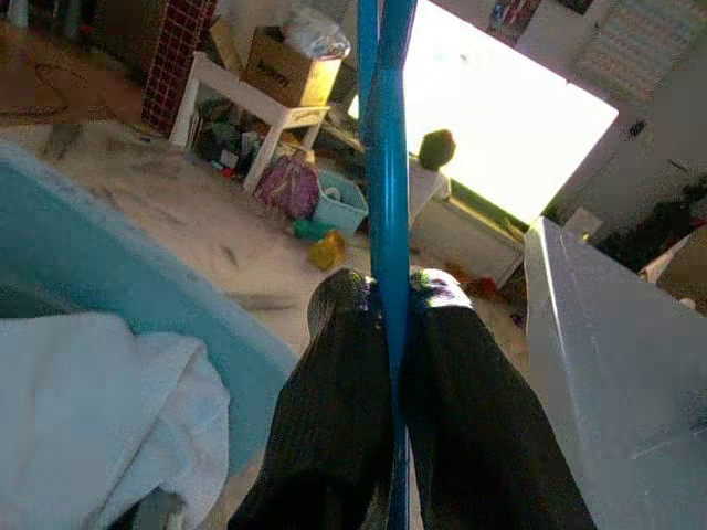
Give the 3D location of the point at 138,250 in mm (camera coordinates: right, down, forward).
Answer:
(-173, -10, 353)

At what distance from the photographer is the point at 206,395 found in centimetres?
30.8

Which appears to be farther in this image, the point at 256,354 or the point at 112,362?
the point at 256,354

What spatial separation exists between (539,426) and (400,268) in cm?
3.4

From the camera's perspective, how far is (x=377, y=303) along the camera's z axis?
0.250 feet

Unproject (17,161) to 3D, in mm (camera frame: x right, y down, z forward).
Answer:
(-268, -80, 349)

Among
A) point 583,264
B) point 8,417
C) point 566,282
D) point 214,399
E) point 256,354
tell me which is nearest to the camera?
point 8,417

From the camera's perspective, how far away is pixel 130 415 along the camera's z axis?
27.1 centimetres

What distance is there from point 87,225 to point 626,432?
420mm

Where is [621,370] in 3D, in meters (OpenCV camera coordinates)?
(0.231, 0.094, 0.385)

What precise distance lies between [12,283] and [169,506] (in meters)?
0.232

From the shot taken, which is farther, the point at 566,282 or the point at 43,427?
the point at 566,282

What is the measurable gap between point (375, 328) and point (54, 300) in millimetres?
385

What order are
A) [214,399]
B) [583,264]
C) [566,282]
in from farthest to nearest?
[583,264] → [566,282] → [214,399]

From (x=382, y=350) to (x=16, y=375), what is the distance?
28.0cm

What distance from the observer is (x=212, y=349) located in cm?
37.4

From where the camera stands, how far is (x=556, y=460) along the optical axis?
62 millimetres

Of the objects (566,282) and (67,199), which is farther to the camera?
(566,282)

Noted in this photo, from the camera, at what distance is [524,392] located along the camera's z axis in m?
0.065

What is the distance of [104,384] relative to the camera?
0.899 ft

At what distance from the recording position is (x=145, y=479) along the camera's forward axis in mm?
250

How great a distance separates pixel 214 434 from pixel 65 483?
3.57 inches

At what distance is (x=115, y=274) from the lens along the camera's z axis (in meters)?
0.357
